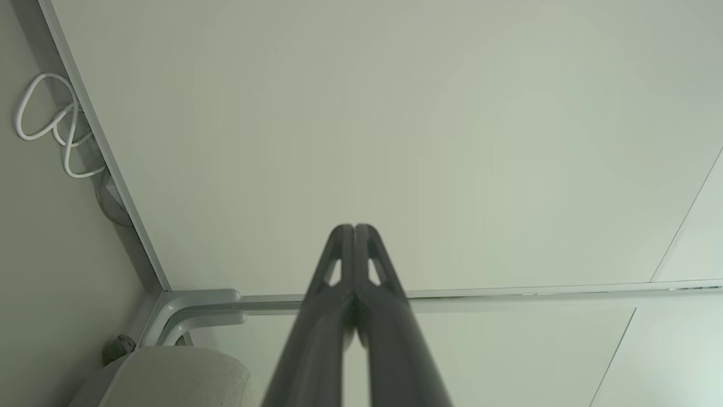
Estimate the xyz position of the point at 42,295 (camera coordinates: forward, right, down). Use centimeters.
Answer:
(61.9, -53.5, 15.4)

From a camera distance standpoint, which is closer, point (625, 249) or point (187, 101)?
point (187, 101)

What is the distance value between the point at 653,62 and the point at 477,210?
15.24 inches

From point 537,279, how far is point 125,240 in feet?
3.140

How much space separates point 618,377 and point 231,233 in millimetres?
1136

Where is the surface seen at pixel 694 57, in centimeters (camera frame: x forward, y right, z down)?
(60.9, 55.6, -24.5)

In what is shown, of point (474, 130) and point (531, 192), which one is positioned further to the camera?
point (531, 192)

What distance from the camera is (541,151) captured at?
708mm

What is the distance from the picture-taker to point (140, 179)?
2.412 feet

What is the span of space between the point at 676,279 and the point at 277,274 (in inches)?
37.77

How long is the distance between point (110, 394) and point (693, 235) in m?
1.187

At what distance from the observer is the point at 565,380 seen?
1.070 m

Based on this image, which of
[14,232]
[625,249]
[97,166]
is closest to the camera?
[14,232]

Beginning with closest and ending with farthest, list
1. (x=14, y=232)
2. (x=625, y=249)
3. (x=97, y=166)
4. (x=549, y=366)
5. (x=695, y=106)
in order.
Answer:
(x=14, y=232) < (x=695, y=106) < (x=97, y=166) < (x=625, y=249) < (x=549, y=366)

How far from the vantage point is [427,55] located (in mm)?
616

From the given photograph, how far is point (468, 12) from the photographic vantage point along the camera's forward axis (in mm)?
580

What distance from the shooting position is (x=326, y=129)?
0.684 metres

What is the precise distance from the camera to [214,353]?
0.693 meters

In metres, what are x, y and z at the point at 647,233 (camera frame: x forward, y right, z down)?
(0.809, 0.626, 0.065)

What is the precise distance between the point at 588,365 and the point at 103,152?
1.289 metres

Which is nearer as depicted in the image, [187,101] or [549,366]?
[187,101]

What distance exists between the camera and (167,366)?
64.1cm

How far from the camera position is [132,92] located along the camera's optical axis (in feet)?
2.105
